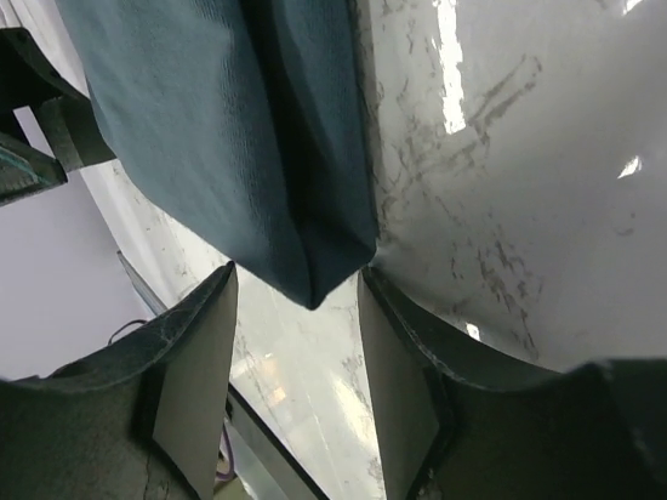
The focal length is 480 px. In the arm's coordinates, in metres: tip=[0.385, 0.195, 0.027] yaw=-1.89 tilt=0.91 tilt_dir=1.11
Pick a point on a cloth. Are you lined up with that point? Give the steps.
Cloth: at (206, 23)
Where the gripper would land if lowered vertically: (297, 276)
Error right in the picture ≈ -0.024 m
Error up in the picture ≈ 0.073 m
Picture right, in the arm's axes = (cos(yaw), sin(yaw)) = (cos(-1.89), sin(-1.89)) = (-0.314, -0.949)
Picture up, in the arm's axes = (-sin(yaw), cos(yaw)) = (0.949, -0.314)
Move = error right * picture right + error up * picture up = -0.024 * (-0.314, -0.949) + 0.073 * (0.949, -0.314) = (0.077, 0.000) m
New position = tip + move = (0.385, 0.195) + (0.077, 0.000) = (0.462, 0.195) m
Length of the move = sqrt(0.077^2 + 0.000^2) = 0.077 m
Lined up (within 0.02 m)? 0.077 >= 0.02, so no
